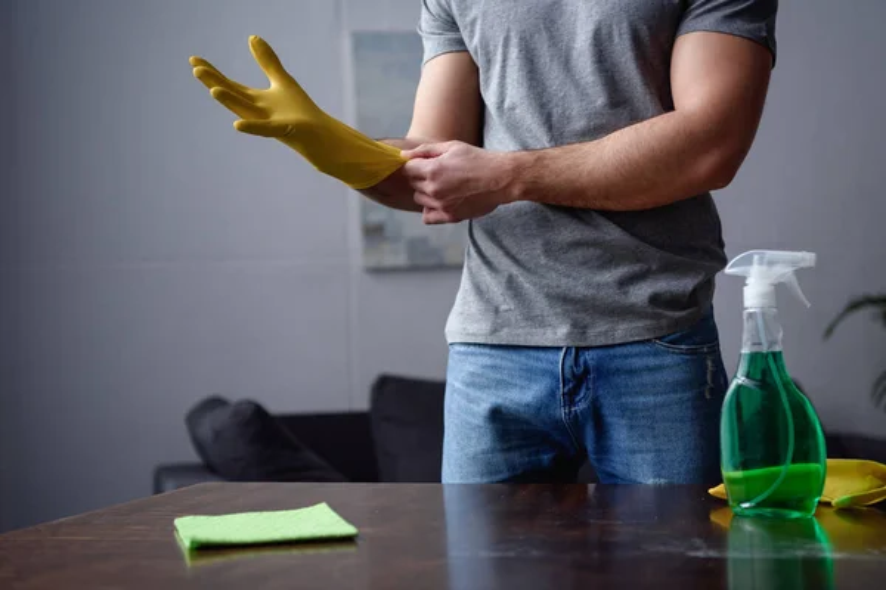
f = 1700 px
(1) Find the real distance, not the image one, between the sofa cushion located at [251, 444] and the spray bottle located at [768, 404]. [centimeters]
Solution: ~238cm
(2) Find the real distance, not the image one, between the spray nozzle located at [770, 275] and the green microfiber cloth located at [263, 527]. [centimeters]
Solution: ~54cm
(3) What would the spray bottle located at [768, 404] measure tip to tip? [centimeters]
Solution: It comes to about 25cm.
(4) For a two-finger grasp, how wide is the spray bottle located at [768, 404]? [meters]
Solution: Close to 0.08m.
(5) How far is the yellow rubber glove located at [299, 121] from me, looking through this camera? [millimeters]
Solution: I'd say 2058mm.
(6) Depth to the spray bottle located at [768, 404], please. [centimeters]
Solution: Somewhere near 160cm.
